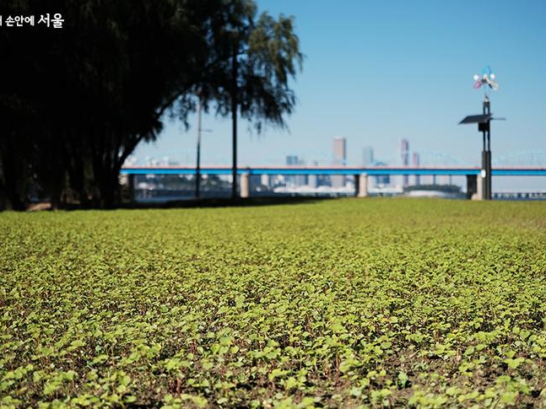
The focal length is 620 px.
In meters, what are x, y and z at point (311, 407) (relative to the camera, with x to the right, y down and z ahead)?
(0.22, 1.15, 3.51)

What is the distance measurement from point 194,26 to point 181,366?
946 inches

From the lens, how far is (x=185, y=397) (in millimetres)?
3720

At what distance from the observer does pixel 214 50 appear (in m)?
30.5

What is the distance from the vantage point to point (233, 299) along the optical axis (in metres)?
6.77

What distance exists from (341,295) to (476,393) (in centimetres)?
333

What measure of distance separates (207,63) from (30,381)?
2763cm

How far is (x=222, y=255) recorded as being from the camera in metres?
10.6

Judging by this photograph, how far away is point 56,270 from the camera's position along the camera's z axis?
8.97 m

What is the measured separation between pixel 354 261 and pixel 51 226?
1051 centimetres

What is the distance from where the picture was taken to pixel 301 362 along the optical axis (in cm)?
457

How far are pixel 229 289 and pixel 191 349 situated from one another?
245 cm

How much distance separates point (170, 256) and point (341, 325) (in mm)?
5840

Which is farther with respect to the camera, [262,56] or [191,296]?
[262,56]

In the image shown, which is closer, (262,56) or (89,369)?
(89,369)

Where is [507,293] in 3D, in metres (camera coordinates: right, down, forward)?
(2.60, 0.99, 6.87)

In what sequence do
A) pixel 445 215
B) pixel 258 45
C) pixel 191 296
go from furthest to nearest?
pixel 258 45 → pixel 445 215 → pixel 191 296

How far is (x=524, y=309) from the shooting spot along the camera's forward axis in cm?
589

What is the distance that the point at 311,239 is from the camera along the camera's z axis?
1342 cm

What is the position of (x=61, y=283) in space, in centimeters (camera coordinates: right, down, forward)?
(-268, 100, 790)

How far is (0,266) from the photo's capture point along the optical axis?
9.39m

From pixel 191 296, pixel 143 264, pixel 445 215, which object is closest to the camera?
pixel 191 296

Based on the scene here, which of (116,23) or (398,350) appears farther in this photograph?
(116,23)
